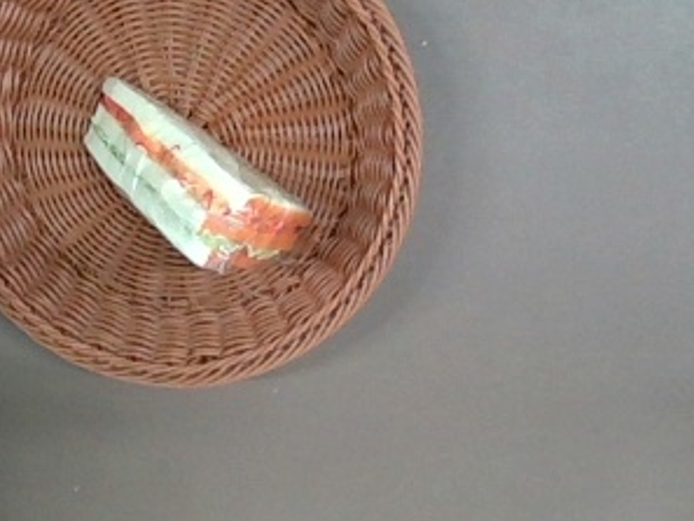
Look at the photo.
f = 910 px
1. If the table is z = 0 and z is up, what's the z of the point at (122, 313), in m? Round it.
0.02 m
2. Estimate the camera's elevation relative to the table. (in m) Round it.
0.59 m
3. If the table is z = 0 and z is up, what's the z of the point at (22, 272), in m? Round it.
0.04 m
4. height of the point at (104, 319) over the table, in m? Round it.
0.03 m
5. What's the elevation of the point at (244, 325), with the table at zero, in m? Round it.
0.03 m
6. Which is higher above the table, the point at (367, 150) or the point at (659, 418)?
the point at (367, 150)
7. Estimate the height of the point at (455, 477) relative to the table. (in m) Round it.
0.00 m
